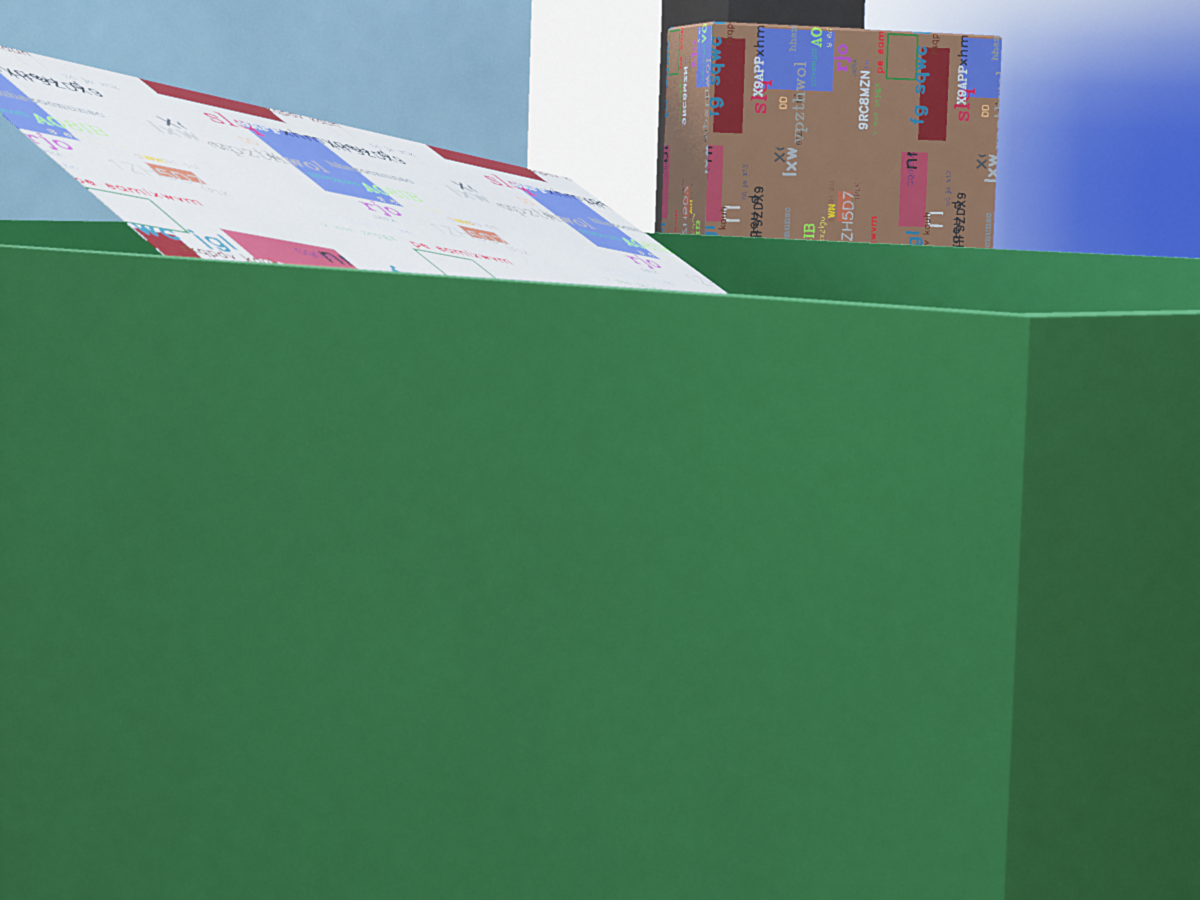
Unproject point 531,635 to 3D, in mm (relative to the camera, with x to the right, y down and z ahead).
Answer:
(-9, 24, 363)

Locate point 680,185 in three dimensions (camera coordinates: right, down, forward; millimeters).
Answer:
(25, -83, 869)

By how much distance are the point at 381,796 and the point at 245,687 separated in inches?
1.31

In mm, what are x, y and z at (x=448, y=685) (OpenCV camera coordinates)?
(-20, 32, 375)

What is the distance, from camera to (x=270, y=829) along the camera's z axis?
40.5cm

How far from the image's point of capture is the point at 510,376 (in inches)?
14.30

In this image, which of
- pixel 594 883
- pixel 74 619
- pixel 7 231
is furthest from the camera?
pixel 7 231

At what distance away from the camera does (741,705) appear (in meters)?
0.336

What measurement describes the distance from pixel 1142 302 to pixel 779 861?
337 mm

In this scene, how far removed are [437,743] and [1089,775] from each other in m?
0.098

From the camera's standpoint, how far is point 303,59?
3.577ft

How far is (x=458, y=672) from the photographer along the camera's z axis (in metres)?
0.373

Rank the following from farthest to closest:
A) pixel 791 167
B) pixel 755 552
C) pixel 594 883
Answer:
pixel 791 167 > pixel 594 883 > pixel 755 552

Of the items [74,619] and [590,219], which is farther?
[590,219]

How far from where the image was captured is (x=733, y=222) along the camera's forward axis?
0.849 metres

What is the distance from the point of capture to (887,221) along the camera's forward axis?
86.4 centimetres

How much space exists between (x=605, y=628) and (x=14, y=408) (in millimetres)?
139

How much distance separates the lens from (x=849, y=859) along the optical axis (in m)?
0.325

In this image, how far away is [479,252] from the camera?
1.985 feet

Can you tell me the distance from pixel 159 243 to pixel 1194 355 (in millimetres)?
234

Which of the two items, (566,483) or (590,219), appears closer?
(566,483)

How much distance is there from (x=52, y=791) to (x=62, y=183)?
23.91 inches

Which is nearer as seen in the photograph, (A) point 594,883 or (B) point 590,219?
(A) point 594,883
